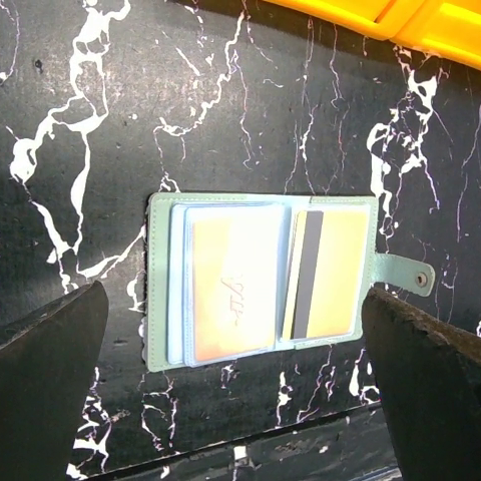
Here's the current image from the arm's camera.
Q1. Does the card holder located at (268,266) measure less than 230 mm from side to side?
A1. Yep.

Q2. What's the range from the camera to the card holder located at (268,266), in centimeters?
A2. 26.7 cm.

